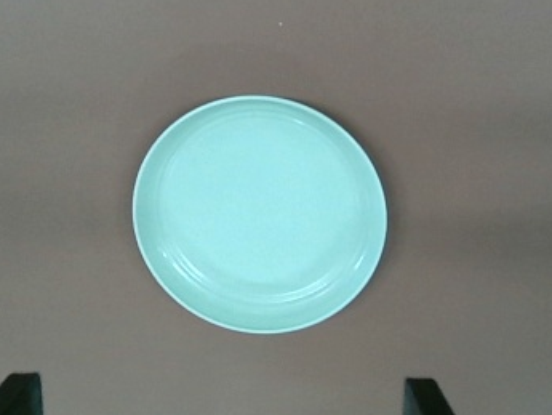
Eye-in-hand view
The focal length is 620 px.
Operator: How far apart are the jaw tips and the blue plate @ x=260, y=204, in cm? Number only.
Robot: 33.5
